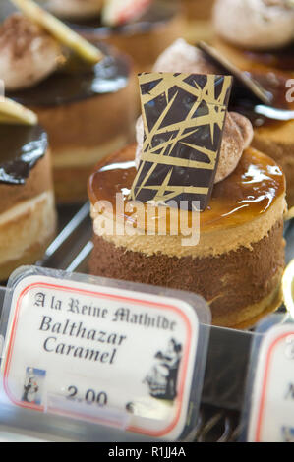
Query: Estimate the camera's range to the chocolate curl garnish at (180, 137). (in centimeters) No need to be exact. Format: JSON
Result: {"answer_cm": 31}
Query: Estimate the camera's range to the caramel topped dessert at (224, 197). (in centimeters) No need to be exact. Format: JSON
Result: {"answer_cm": 33}
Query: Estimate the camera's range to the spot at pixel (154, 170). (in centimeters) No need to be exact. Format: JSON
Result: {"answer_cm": 32}
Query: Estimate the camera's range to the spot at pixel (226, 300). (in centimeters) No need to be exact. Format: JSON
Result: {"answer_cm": 34}
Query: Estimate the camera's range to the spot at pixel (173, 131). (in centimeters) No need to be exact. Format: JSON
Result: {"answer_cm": 31}
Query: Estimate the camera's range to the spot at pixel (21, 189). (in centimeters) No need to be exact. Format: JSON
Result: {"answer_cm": 38}
